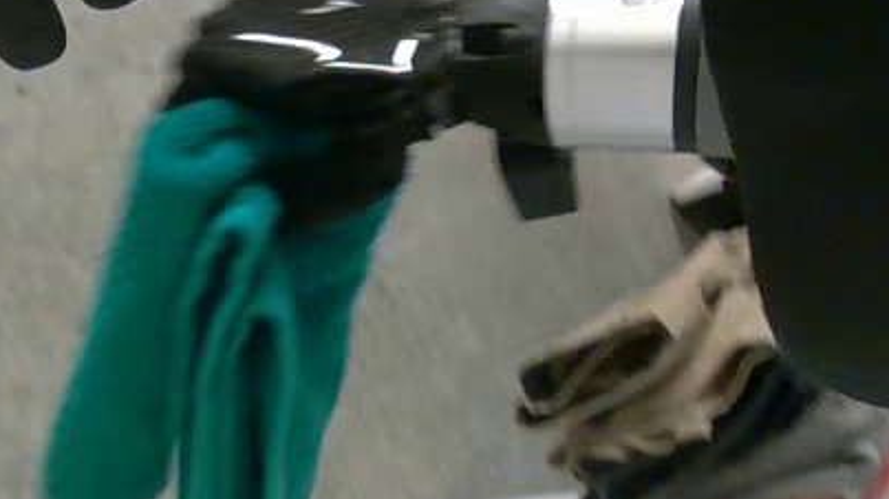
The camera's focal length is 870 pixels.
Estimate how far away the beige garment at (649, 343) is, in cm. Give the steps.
Real size ≈ 6.2 cm
Opposite edges: (621, 303), (670, 373)
Apparent size = √((670 − 621)² + (373 − 303)²) = 85 px
Depth = focal length × real size / apparent size = 870 × 6.2 / 85 = 63.5 cm
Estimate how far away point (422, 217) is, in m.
1.16
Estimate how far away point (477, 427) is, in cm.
110.8
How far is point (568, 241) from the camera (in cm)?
141.7
